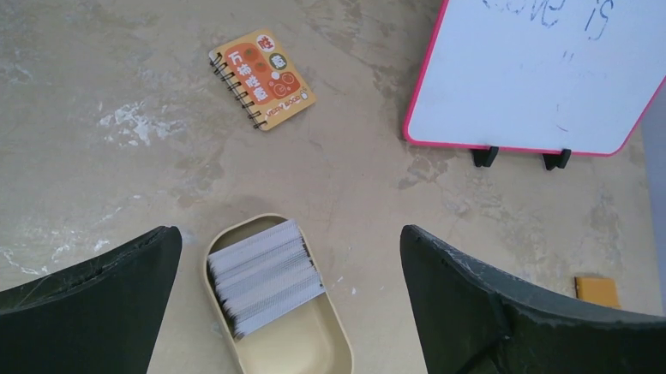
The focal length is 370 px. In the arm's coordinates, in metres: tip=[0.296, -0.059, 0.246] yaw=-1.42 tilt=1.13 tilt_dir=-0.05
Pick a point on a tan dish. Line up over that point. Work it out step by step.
Tan dish: pixel (298, 346)
Spot straight below the gripper: (215, 251)
Offset right in the picture ≈ 0.100 m
Offset up in the picture ≈ -0.091 m
Picture right, in the arm's axes = (cos(yaw), sin(yaw)) = (cos(-1.42), sin(-1.42)) = (0.150, -0.989)
Picture up, in the arm's axes = (-sin(yaw), cos(yaw)) = (0.989, 0.150)
Move = offset right × picture right + offset up × picture up = 0.100 × (0.150, -0.989) + (-0.091) × (0.989, 0.150) = (-0.075, -0.113) m
Goal = tip + move = (0.296, -0.059) + (-0.075, -0.113) = (0.221, -0.172) m
Distance to move = √((-0.075)² + (-0.113)²) = 0.136 m
Lined up already (within 0.02 m)? 0.136 ≥ 0.02, so no
